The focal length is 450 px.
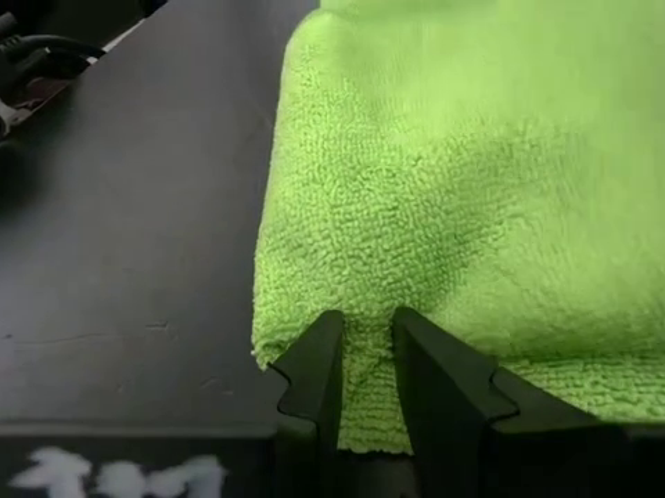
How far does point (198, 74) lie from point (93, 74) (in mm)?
47

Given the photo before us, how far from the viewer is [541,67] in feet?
0.523

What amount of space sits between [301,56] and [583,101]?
10.0 centimetres

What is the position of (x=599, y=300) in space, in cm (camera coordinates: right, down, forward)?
(7.3, 1.4, 12.3)

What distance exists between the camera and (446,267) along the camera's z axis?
5.32 inches

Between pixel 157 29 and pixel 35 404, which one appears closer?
pixel 35 404

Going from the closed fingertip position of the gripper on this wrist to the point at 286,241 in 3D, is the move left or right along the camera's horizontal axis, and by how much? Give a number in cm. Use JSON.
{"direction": "left", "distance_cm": 2.3}

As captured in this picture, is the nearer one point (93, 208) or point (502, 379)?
point (502, 379)

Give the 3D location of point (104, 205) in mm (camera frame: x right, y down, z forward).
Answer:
(-68, -13, 132)

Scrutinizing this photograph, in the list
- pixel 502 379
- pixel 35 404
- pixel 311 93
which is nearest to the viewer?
pixel 502 379

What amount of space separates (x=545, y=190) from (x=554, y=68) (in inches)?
1.98

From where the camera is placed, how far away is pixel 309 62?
16.6cm

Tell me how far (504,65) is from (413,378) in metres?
0.127

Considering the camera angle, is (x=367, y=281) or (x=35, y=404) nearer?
(x=35, y=404)

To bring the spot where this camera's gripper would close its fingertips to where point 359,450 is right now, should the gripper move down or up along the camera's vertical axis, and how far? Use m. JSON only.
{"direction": "down", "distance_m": 0.032}

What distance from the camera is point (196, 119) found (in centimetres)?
14.5

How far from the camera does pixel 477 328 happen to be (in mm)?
127

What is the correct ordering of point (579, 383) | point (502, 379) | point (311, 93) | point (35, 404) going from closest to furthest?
1. point (502, 379)
2. point (35, 404)
3. point (579, 383)
4. point (311, 93)

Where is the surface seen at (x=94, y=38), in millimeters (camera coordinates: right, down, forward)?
(-102, -90, 189)

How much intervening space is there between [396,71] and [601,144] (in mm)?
76

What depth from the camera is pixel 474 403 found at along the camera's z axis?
6.3 centimetres

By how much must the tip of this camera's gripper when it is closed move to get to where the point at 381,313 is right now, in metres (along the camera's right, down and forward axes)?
(0.006, -0.001, 0.020)

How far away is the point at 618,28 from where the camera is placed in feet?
0.522

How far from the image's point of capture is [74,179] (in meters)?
0.141

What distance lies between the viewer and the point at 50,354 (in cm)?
10.2

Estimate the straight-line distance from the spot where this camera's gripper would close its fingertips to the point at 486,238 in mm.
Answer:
53
